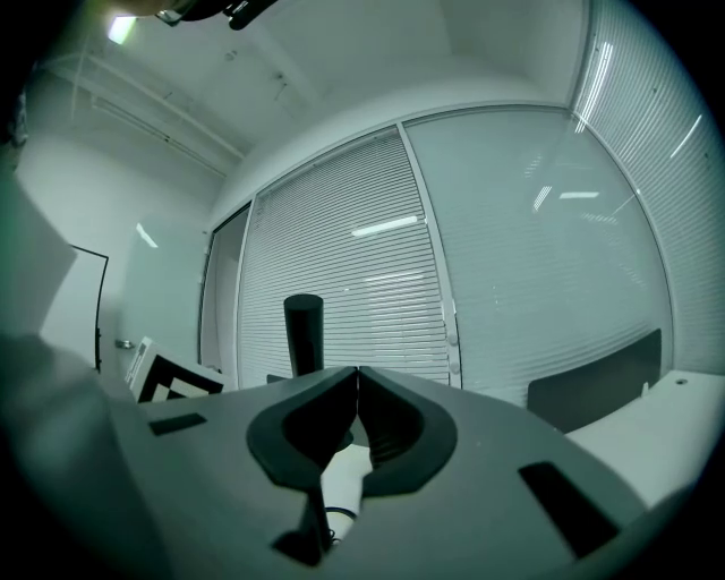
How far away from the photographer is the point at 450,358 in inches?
20.11

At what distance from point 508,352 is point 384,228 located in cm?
66.8

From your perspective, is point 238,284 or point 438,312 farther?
point 238,284

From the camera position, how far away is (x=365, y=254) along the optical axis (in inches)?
28.76

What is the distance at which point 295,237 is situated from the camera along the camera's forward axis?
92.9 centimetres

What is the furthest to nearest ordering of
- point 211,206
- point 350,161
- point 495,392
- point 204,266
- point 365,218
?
point 211,206 → point 204,266 → point 350,161 → point 365,218 → point 495,392

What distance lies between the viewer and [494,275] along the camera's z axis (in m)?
0.508

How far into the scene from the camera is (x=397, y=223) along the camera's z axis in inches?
27.47

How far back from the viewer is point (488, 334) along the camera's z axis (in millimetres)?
485

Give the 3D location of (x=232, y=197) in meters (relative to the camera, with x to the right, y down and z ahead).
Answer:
(-1.399, -0.963, 1.458)

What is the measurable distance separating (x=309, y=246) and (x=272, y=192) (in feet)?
2.441

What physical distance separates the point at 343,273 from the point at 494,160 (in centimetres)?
87.6

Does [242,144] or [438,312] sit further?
[242,144]

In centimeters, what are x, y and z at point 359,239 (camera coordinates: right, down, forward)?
(-1.4, -21.4, 75.6)

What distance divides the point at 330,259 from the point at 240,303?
76.7cm

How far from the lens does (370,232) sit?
29.11 inches

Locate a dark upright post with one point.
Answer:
(303,327)

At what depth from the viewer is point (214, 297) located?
1663 mm
